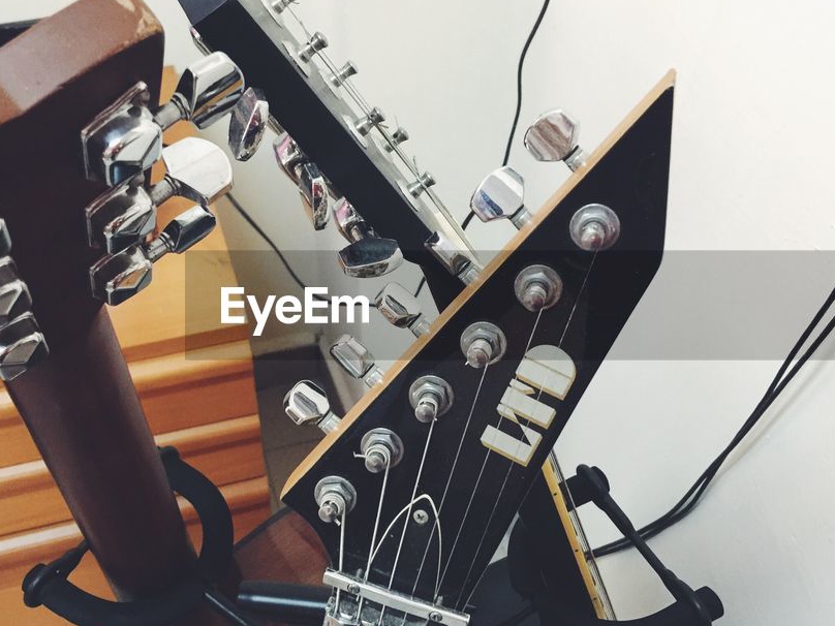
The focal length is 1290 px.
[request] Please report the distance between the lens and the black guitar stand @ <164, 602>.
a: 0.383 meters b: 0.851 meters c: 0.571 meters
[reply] c
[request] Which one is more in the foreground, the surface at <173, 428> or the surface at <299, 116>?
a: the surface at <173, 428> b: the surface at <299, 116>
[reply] b
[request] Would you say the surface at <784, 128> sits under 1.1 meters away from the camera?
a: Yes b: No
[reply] a
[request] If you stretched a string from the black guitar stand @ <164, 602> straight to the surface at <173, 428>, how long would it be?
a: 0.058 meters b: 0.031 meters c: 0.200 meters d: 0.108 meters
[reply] d
